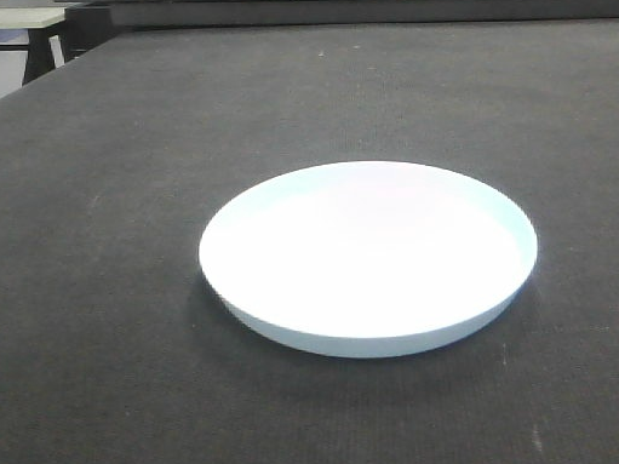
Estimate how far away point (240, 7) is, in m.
1.007
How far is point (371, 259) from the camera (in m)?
0.337
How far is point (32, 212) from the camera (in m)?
0.410
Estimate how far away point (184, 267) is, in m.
0.344
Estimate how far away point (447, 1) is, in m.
0.989
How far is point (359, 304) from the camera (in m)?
0.301
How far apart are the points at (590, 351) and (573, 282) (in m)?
0.056
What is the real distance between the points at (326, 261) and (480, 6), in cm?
77.2
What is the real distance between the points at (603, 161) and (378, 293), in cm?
25.6
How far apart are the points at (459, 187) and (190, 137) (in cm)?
26.7
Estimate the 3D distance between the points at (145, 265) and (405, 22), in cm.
74.7
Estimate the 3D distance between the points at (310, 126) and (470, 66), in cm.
27.2
